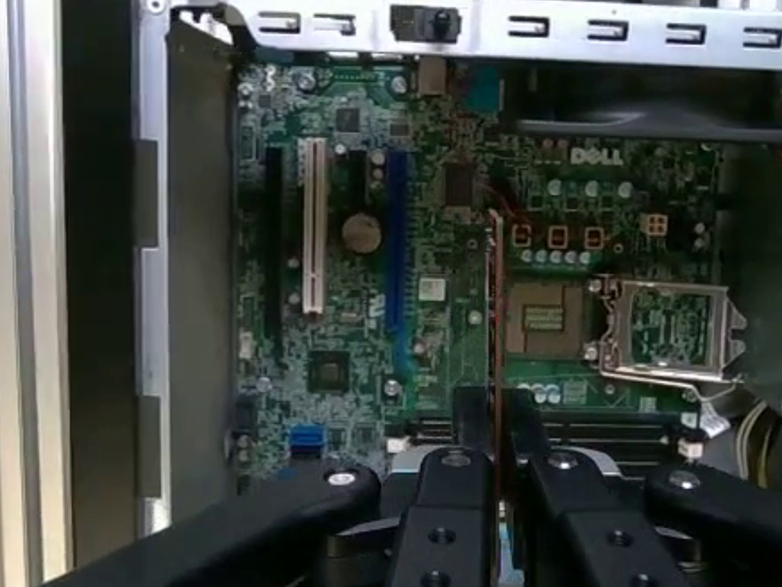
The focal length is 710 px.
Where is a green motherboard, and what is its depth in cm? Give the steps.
Location: (376, 169)
Endpoints: (237, 269), (718, 269)
Size in pixels = 718 - 237 = 481 px
Actual size ≈ 24.8 cm
Distance from the camera = focal length · actual size / size in pixels = 710 · 24.8 / 481 = 36.6 cm
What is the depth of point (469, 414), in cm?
15.3
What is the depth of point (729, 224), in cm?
36.8
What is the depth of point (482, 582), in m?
0.08
